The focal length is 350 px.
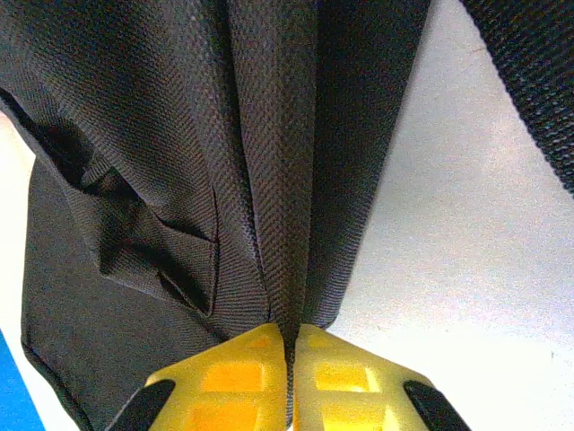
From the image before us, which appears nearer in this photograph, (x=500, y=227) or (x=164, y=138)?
(x=500, y=227)

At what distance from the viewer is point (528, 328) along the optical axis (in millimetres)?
91

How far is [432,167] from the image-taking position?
9.4 cm

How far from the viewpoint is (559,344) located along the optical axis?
0.087 metres

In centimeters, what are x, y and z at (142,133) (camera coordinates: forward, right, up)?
(12.3, -5.0, 2.9)

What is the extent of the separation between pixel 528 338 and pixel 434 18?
8.4cm

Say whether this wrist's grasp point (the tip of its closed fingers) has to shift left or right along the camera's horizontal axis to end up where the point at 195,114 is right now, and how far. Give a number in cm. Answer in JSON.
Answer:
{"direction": "left", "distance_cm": 2.7}

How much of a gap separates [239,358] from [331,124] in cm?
6.6

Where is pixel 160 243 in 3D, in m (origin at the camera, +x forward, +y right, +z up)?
(0.156, -0.055, -0.012)

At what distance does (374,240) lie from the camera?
0.377 ft

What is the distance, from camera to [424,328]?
4.48 inches

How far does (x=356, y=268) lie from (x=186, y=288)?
0.073m

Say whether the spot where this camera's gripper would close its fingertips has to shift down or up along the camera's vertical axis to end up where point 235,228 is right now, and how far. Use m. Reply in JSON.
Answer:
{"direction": "up", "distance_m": 0.030}

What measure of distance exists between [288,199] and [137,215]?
0.098 m

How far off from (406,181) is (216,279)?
0.259 ft

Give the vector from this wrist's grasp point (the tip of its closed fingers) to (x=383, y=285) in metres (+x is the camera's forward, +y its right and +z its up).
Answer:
(0.025, 0.032, 0.010)

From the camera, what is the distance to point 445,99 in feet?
0.285

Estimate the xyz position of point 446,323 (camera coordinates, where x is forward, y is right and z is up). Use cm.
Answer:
(10.8, 4.9, -3.3)

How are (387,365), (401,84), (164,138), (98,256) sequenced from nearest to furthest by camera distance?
(387,365)
(401,84)
(164,138)
(98,256)

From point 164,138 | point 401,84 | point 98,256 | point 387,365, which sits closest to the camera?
point 387,365

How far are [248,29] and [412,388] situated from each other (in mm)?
76

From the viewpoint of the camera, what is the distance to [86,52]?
0.357 ft

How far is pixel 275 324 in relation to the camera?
0.089 metres

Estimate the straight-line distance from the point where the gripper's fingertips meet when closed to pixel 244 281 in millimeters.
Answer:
34

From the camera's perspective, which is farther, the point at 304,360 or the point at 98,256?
the point at 98,256

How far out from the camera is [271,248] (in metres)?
0.092

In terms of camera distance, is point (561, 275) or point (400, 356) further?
point (400, 356)
